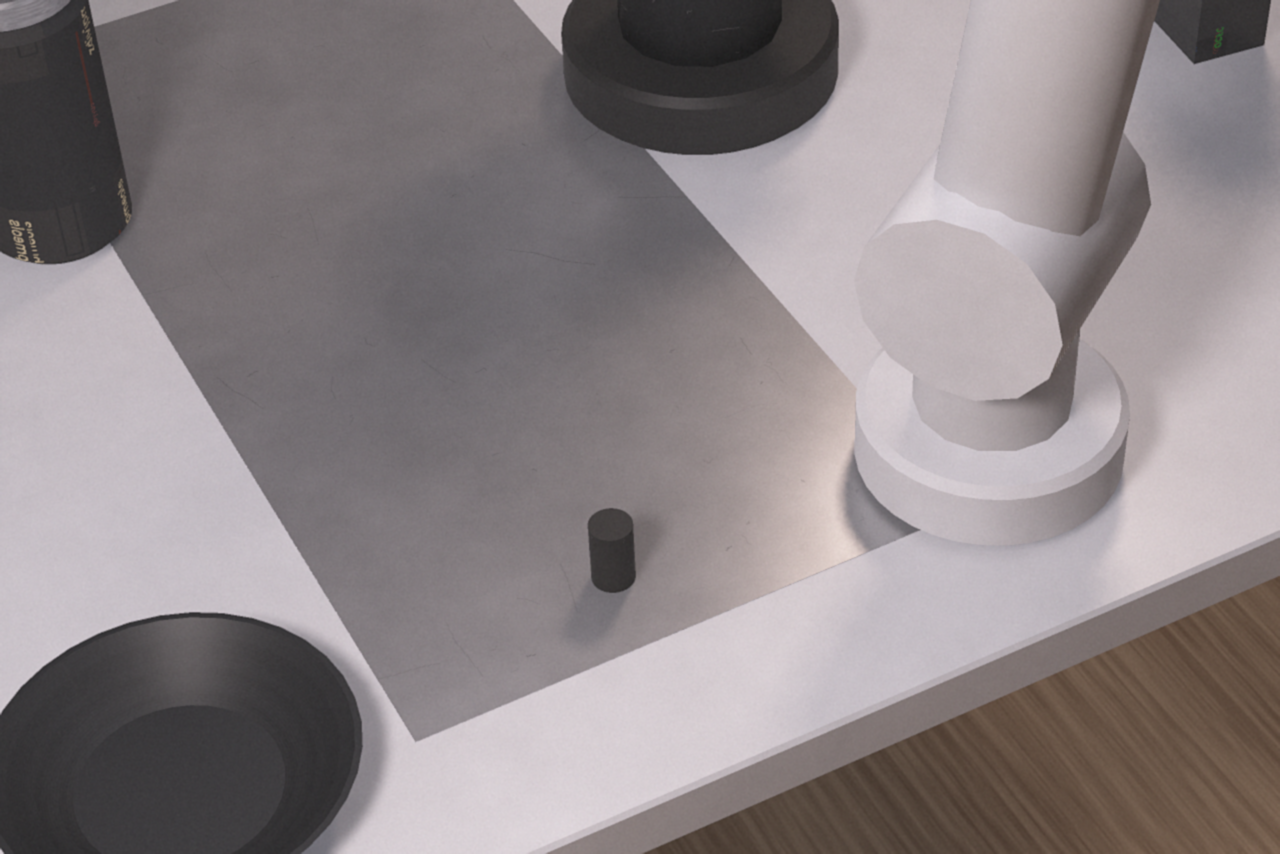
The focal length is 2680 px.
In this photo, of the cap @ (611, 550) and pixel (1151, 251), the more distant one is pixel (1151, 251).
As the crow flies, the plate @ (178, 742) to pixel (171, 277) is 29.1 cm.
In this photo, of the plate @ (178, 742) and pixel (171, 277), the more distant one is pixel (171, 277).
